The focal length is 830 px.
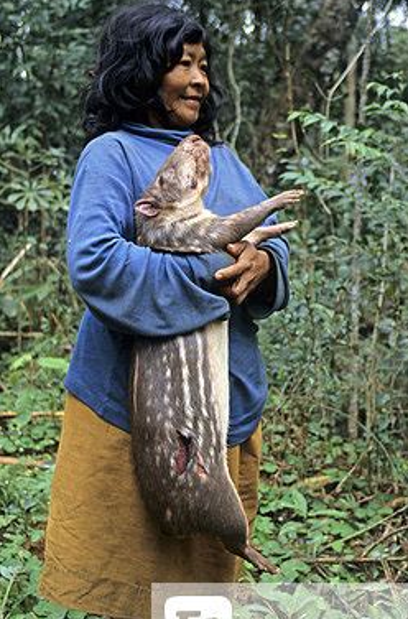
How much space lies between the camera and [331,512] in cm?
342

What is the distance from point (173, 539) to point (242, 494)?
0.27 meters

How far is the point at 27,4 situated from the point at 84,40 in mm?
550

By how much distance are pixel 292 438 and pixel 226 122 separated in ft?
13.3

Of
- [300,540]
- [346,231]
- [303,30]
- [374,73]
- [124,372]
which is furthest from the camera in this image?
[374,73]

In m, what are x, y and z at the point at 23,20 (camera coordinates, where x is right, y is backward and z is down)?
(-1.35, -6.21, -2.17)

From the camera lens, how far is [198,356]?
6.13 feet

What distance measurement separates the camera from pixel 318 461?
3.99 metres

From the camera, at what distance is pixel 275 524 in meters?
3.46

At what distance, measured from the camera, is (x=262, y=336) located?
179 inches

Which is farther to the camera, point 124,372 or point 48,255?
point 48,255

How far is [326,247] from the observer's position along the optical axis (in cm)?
481

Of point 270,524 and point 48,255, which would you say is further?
point 48,255

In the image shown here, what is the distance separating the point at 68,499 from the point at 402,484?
6.54 ft

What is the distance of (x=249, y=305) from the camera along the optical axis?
83.1 inches

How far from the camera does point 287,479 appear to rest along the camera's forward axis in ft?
12.5

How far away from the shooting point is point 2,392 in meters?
5.06

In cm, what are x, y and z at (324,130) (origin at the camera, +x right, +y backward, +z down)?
(55, -377, -82)

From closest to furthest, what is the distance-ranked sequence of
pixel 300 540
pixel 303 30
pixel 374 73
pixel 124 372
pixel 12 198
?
1. pixel 124 372
2. pixel 300 540
3. pixel 12 198
4. pixel 303 30
5. pixel 374 73

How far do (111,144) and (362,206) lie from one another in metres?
2.30

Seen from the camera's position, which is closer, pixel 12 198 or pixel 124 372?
pixel 124 372

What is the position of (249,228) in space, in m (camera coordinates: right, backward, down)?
(0.10, -1.89, -0.19)

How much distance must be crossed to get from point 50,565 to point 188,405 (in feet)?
2.02
